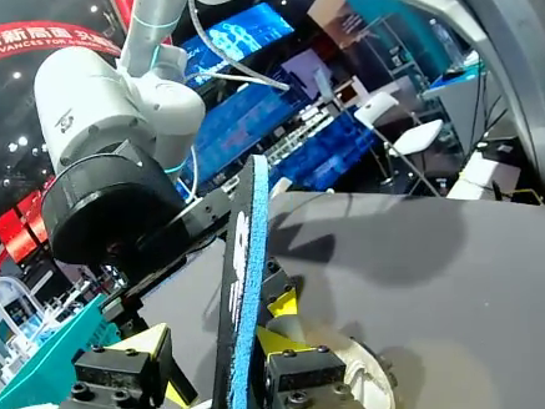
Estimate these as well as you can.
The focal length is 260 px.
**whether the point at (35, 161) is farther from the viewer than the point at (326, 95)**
yes

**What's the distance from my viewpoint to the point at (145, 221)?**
14.2 cm

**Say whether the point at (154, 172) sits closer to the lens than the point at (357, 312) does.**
yes

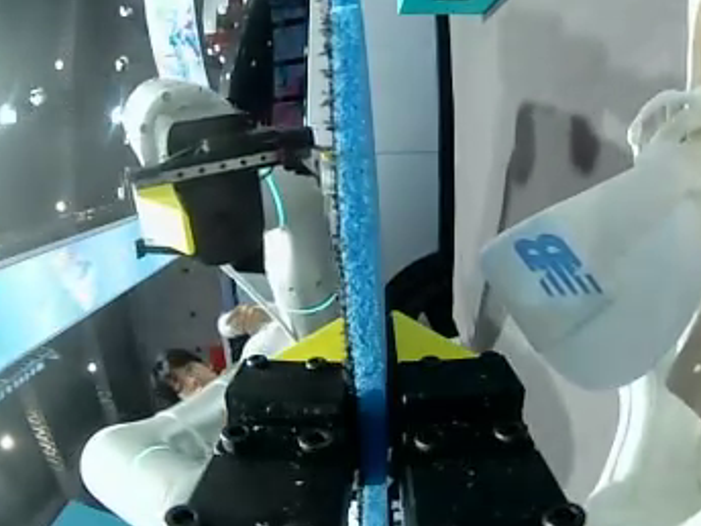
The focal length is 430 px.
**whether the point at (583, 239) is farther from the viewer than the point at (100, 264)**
no

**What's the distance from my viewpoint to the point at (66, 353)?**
512.9 cm

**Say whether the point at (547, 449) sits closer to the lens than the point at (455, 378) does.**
no

